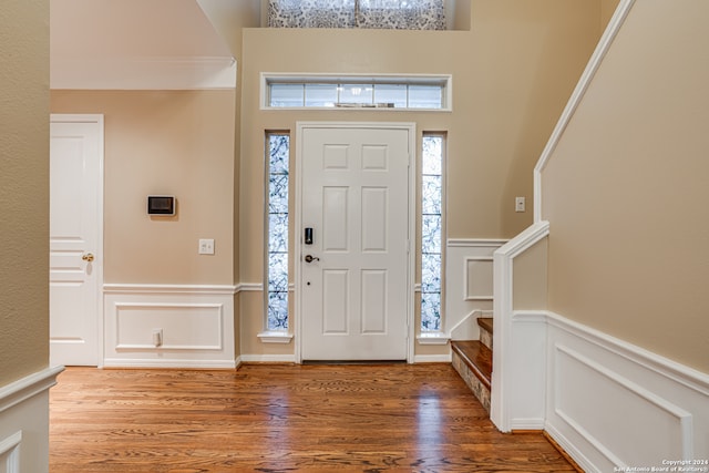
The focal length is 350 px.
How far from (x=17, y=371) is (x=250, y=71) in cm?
263

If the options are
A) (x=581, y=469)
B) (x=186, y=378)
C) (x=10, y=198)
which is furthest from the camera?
(x=186, y=378)

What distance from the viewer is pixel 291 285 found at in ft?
9.65

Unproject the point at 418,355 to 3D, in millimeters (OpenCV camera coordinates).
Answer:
(543, 1010, 2941)

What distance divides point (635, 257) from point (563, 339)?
65 centimetres

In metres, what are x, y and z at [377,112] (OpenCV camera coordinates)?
(0.19, -1.05, 2.91)

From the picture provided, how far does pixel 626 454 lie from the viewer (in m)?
1.41

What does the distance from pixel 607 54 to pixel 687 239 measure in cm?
91

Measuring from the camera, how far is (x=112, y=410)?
2.19m

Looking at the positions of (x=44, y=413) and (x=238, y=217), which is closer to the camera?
(x=44, y=413)

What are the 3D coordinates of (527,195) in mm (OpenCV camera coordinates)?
(1467, -347, 2922)

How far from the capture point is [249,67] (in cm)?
290

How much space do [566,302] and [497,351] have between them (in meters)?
0.46

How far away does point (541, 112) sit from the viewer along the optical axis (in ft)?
9.55

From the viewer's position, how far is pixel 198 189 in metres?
2.80

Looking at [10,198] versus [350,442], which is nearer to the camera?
[10,198]

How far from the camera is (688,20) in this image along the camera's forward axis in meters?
1.17

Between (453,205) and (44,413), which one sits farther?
(453,205)

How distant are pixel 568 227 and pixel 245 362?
2584 millimetres

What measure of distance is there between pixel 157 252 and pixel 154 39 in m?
1.57

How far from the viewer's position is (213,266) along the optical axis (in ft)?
9.21

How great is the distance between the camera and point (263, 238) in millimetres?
2945

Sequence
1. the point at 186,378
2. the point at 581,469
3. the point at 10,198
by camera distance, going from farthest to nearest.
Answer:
the point at 186,378 > the point at 581,469 > the point at 10,198
